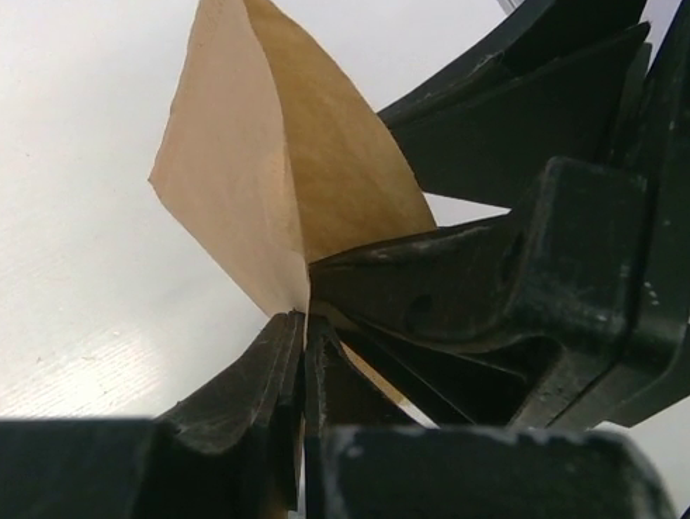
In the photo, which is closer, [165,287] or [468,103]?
[468,103]

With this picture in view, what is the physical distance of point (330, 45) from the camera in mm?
513

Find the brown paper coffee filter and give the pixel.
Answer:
(276, 170)

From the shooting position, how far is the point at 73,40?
424mm

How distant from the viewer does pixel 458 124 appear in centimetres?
14.7

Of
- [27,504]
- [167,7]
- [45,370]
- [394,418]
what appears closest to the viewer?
[27,504]

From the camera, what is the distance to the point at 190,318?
1.331 feet

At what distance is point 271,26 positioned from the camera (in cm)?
10.4

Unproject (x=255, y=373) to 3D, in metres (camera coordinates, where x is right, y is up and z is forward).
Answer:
(-0.016, -0.020, 0.097)

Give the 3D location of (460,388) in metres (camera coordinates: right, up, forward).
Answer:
(0.027, -0.030, 0.130)

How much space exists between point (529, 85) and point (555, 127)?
0.62 inches

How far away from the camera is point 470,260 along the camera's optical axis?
3.71 inches

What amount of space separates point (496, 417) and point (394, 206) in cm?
5.4

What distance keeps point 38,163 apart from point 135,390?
180 mm

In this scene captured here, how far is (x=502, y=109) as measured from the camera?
138 millimetres

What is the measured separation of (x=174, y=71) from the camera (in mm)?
450

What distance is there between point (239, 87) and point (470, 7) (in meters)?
0.555

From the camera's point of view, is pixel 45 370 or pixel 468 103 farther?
pixel 45 370
